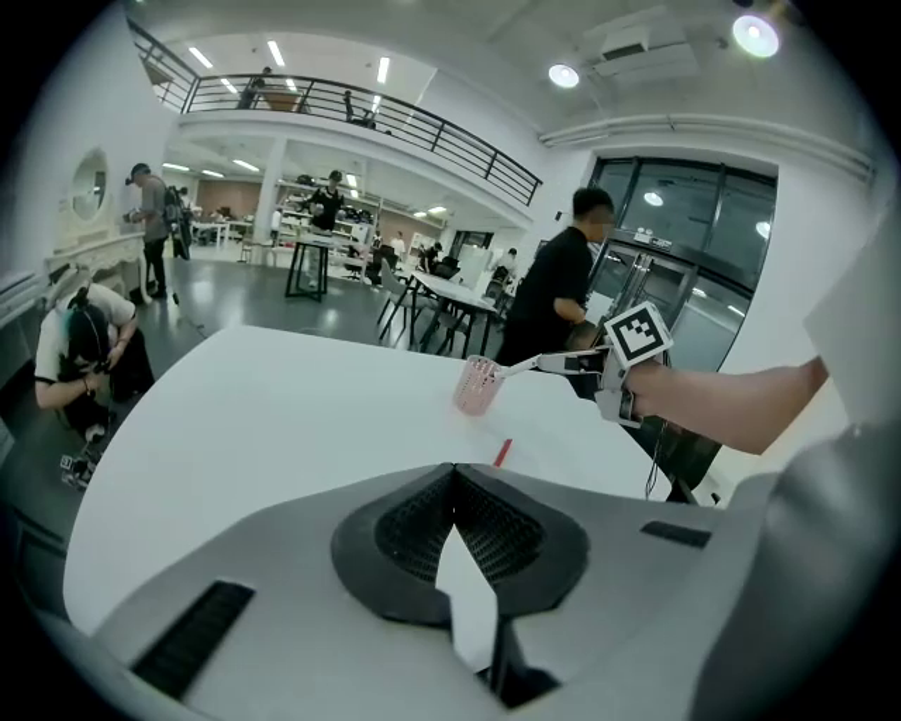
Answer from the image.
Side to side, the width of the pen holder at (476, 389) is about 7.9 cm.
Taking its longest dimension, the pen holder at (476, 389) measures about 12.8 cm.
